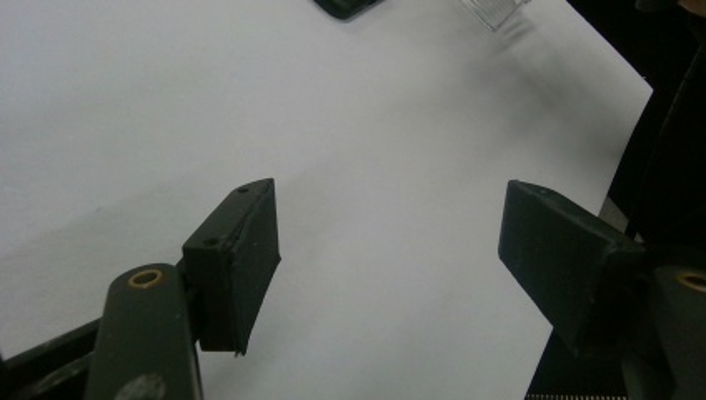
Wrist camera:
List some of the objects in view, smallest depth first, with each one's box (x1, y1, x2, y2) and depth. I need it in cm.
- dark green object: [183, 180, 280, 353], 8.4 cm
- dark green object: [500, 182, 644, 355], 9.6 cm

